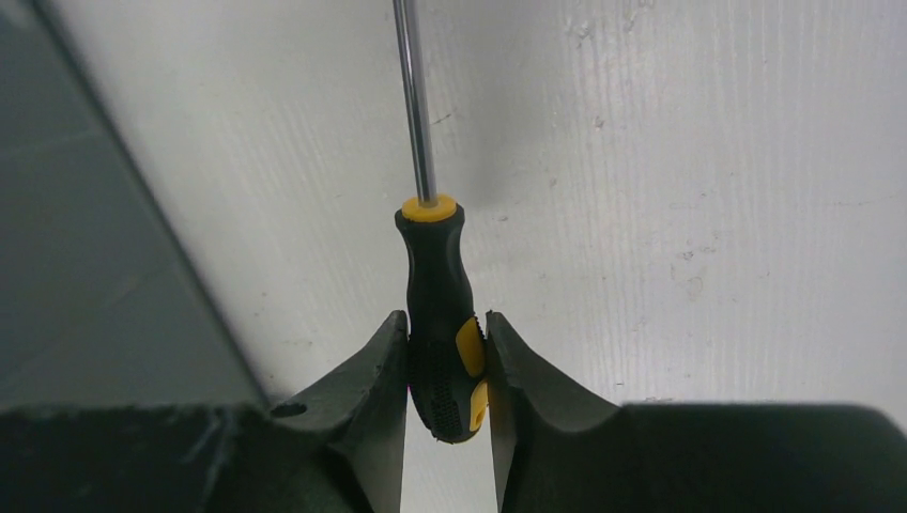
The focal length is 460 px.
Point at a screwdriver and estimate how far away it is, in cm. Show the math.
Pixel: (445, 347)
Edges: (396, 223), (464, 218)
Size in the image = √((464 − 396)² + (223 − 218)²) = 68 px
Real size ≈ 1.8 cm
Distance = focal length × real size / size in the image = 460 × 1.8 / 68 = 12.2 cm
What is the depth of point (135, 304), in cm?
21.6
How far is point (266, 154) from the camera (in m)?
0.22
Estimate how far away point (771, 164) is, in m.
0.20
